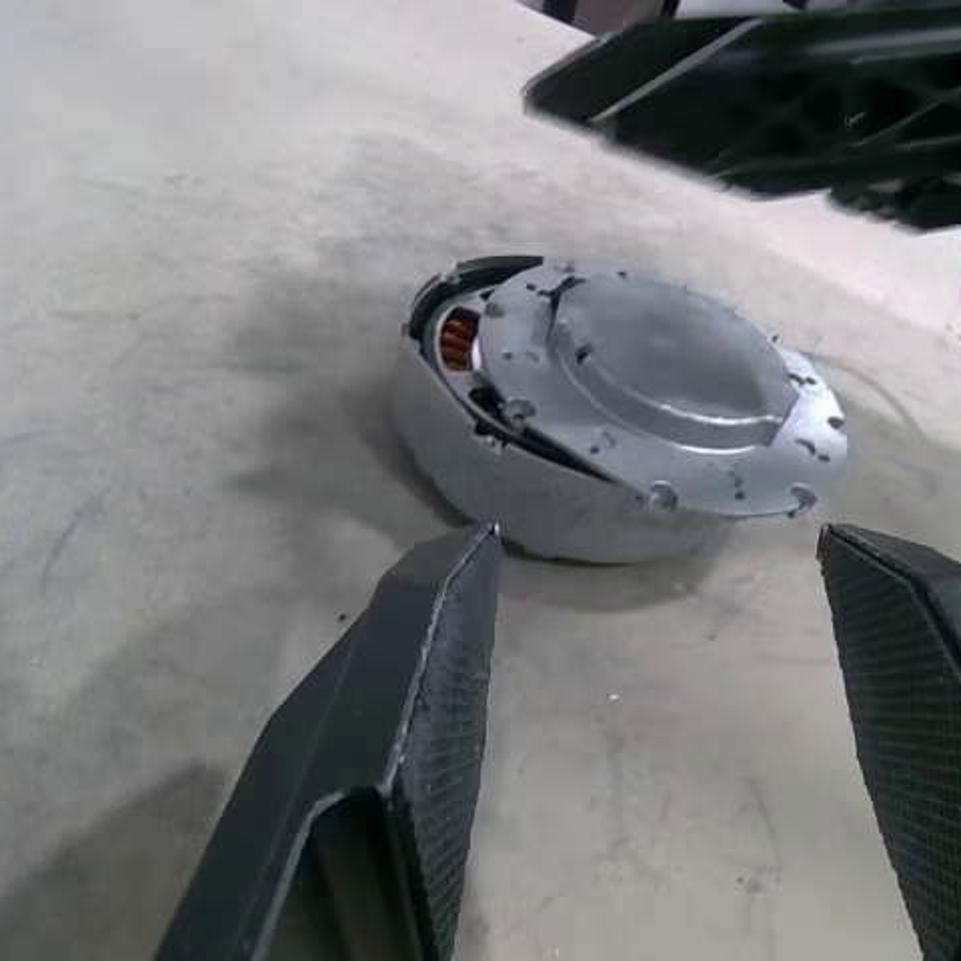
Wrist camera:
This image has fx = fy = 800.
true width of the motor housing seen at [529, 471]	100 mm
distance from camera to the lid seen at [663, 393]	161 mm
